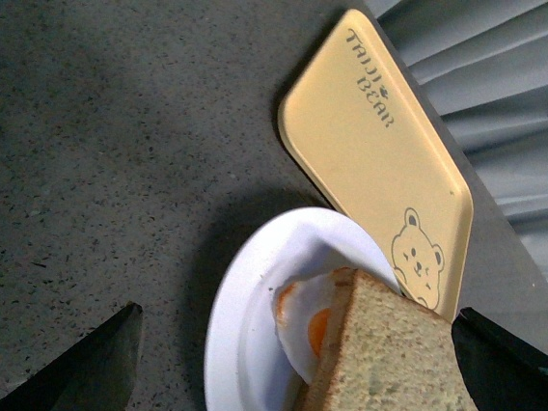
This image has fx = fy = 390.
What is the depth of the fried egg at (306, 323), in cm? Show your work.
Physical size ≈ 3.3 cm
Edges: (276, 317), (325, 328)
Apparent size = √((325 - 276)² + (328 - 317)²) = 50 px
Distance from the camera = focal length × physical size / apparent size = 390 × 3.3 / 50 = 25.7 cm
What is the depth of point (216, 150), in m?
0.25
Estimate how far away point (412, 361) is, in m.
0.25
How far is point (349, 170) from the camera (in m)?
0.35
